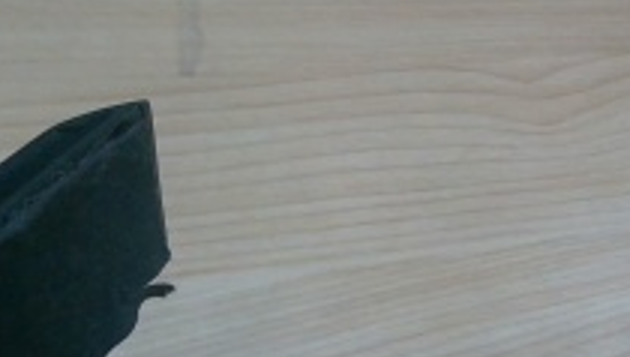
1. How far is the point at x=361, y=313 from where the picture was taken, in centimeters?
16.2 centimeters
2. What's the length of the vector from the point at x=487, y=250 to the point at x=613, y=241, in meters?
0.037 meters
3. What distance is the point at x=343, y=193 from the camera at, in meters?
0.192 meters
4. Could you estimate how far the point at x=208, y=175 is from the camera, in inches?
7.8 inches
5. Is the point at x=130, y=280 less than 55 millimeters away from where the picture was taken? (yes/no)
No
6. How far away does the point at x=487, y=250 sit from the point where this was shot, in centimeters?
17.5 centimeters
